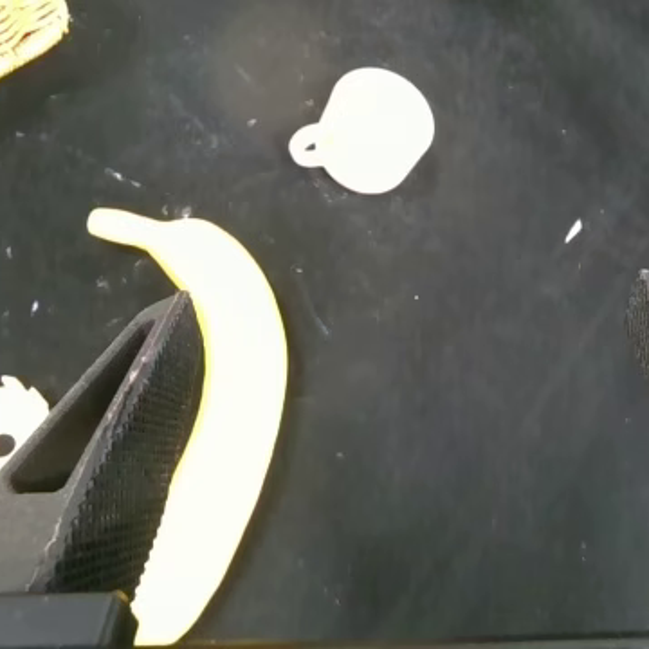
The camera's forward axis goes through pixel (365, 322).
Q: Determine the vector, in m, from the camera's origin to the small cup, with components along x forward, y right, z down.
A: (0.288, 0.003, -0.092)
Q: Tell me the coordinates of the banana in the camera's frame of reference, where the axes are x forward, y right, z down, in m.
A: (0.250, -0.067, -0.024)
